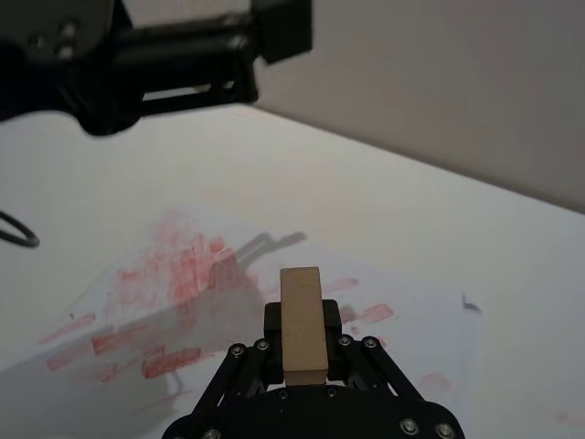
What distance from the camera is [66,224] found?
35.9cm

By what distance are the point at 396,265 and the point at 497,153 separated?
0.496 feet

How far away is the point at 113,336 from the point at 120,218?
13.5 cm

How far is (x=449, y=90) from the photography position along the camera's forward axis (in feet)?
1.067

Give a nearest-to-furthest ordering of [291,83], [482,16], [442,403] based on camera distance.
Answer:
1. [442,403]
2. [482,16]
3. [291,83]

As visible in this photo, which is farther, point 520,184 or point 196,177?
point 196,177

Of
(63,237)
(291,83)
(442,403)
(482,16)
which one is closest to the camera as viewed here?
(442,403)

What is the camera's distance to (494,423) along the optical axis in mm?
210

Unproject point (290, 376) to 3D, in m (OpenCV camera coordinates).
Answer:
(0.000, 0.059, 0.136)

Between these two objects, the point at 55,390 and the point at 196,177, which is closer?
the point at 55,390

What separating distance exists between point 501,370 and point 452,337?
0.034m

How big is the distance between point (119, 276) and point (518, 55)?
368 millimetres

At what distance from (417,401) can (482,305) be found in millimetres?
190

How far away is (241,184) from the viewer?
38.4cm

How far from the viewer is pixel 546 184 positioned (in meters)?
0.324

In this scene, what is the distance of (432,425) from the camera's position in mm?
97

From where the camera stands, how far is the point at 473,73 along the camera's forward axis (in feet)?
0.996

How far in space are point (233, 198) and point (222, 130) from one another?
0.133 m

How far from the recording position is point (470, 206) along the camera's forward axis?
0.331 metres

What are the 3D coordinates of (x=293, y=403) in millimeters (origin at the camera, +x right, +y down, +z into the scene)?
(1, 55, 106)

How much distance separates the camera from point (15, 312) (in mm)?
287

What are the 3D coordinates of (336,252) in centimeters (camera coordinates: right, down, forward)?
(3.9, 2.8, 30.9)

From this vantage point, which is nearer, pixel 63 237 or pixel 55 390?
pixel 55 390
